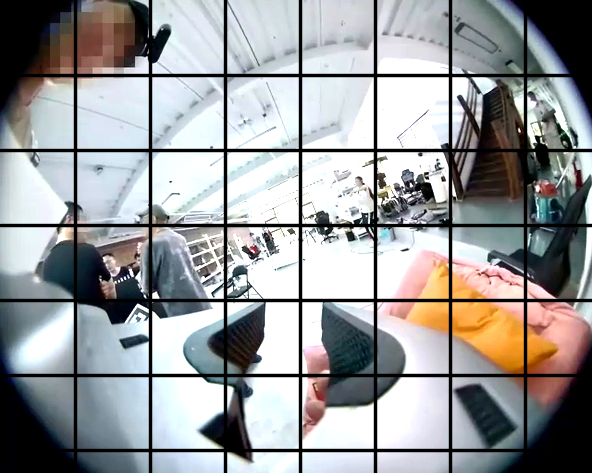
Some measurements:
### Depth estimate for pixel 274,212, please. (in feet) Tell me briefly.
The distance from the camera to pixel 274,212 is 15.3 feet.

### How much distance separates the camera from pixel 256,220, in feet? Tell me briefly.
From where the picture was taken, pixel 256,220 is about 15.2 feet away.

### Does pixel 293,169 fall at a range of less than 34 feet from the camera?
yes

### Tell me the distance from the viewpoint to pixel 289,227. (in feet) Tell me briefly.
In this image, the depth of pixel 289,227 is roughly 15.4 feet.

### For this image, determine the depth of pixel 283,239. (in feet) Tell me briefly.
The range from the camera to pixel 283,239 is 15.1 feet.

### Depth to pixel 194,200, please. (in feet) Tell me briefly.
Along the camera's viewing axis, pixel 194,200 is 11.4 feet out.

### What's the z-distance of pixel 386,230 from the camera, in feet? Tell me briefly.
The distance between the lens and pixel 386,230 is 8.8 feet.

